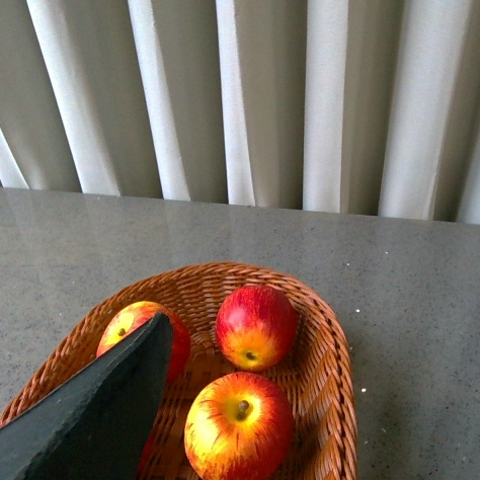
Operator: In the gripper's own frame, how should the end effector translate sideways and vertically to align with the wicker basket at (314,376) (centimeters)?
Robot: Right: 0.8 cm, down: 19.7 cm.
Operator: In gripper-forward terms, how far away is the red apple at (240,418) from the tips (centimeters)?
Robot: 8.8 cm.
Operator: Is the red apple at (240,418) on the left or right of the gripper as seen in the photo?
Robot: Left.
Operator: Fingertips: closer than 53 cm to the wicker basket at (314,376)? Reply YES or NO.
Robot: YES.
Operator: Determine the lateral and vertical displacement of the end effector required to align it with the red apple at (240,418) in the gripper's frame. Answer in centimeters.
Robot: Left: 4.3 cm, down: 15.5 cm.
